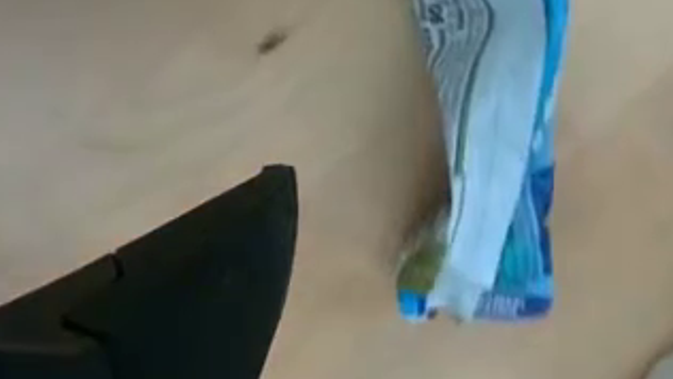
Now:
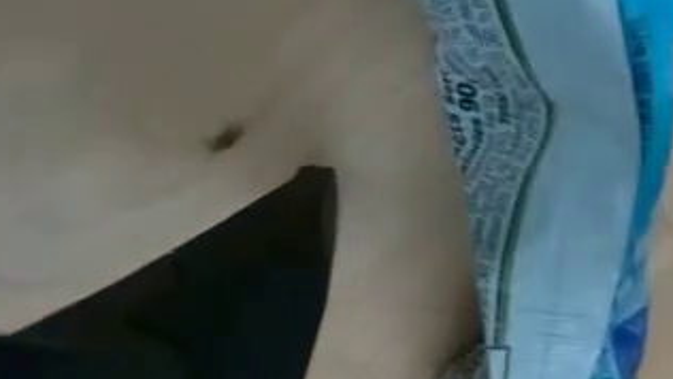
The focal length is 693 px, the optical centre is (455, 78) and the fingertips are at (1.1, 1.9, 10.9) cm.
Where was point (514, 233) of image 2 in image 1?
[467, 100]
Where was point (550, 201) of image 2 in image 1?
[490, 77]
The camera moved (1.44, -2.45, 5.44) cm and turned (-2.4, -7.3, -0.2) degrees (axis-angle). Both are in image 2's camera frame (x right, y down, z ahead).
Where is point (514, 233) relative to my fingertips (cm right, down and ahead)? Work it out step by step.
In image 1: (467, 100)
Lens distortion: small
Without the rotation = (467, 100) rotated by (2.4, 7.3, 0.2) degrees = (556, 71)
Disparity in y = 71 − 233 = -162 px
Pixels from centre = 71 − 78 = -7 px
Depth = (focal length × move down − pixels from centre × move ahead) / disparity = (693 × (-2.45) − (-7) × 5.44) / (-162) = (-1697.85 − (-38.08)) / (-162) = -1659.77 / (-162) = 10.2 cm
Right of the camera = (x − centre x) × depth / focal length = (514 − 455) × 10.2 / 693 = 0.9 cm
Down from the camera = (y − centre y) × depth / focal length = (233 − 78) × 10.2 / 693 = 2.3 cm
From the fingertips = (right, down, depth) − fingertips = (0.9, 2.3, 10.2) − (1.1, 1.9, 10.9) = (-0.2, 0.4, -0.7) cm
If I closed now, would that point be between the fingertips? yes
